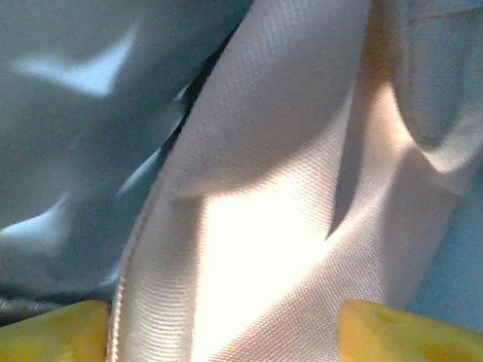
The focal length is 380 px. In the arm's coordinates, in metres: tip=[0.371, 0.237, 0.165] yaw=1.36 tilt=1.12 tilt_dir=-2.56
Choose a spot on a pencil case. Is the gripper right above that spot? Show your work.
Pencil case: pixel (294, 233)
Spot straight below the gripper: (223, 319)
Gap right in the image ≈ 0.008 m
Gap up in the image ≈ 0.021 m
Image right, in the arm's axes = (cos(yaw), sin(yaw)) = (cos(1.36), sin(1.36)) = (0.209, 0.978)
Image up, in the arm's axes = (-sin(yaw), cos(yaw)) = (-0.978, 0.209)
Move = gap right * image right + gap up * image up = 0.008 * (0.209, 0.978) + 0.021 * (-0.978, 0.209) = (-0.019, 0.012) m
Target = tip + move = (0.371, 0.237) + (-0.019, 0.012) = (0.352, 0.249) m
Distance to move = sqrt((-0.019)^2 + 0.012^2) = 0.022 m
Lined up (within 0.02 m)? 0.022 >= 0.02, so no
